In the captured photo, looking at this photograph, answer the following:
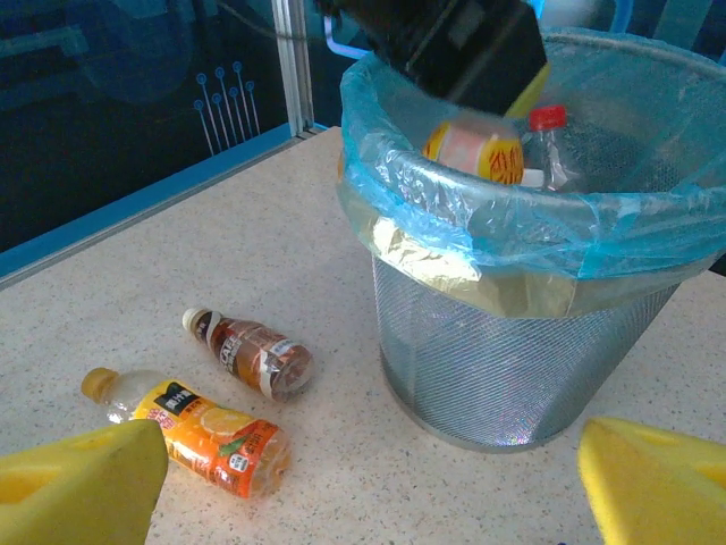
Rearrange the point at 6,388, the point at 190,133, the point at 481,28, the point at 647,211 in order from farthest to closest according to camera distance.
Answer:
the point at 190,133
the point at 6,388
the point at 481,28
the point at 647,211

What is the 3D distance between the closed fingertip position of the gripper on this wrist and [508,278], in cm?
14.6

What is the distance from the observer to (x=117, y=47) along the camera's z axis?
0.632 m

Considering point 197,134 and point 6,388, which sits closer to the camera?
point 6,388

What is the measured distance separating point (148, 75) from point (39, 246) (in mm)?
308

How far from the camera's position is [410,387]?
388 millimetres

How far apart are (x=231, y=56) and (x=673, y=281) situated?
77.2 cm

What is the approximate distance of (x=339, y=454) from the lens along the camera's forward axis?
1.312ft

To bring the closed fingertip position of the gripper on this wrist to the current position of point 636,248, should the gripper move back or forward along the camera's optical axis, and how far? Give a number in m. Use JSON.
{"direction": "forward", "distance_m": 0.109}

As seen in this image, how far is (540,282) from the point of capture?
0.709ft

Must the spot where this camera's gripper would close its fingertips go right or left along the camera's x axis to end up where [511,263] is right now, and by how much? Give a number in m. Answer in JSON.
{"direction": "right", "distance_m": 0.068}

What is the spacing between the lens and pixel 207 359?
18.88 inches

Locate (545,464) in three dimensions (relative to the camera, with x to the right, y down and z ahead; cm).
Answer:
(16.0, 16.6, 39.0)

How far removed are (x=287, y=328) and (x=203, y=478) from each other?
0.178 m

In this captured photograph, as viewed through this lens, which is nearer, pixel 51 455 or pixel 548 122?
pixel 51 455

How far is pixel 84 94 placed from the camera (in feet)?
2.056

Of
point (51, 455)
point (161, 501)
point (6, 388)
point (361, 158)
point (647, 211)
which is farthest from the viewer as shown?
point (6, 388)

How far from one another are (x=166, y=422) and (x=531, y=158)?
1.311ft

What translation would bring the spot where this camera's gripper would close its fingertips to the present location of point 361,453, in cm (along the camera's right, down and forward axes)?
(-0.4, 12.5, 30.8)

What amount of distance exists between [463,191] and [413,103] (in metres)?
0.186

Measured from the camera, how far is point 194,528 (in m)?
0.357

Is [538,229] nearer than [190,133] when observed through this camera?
Yes

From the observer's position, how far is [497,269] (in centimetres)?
21.5

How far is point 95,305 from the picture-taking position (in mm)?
540

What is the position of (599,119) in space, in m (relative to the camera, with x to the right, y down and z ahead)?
(0.201, -0.135, 0.377)

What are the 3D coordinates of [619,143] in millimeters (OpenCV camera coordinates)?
(215, -112, 371)

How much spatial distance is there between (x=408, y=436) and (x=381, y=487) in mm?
53
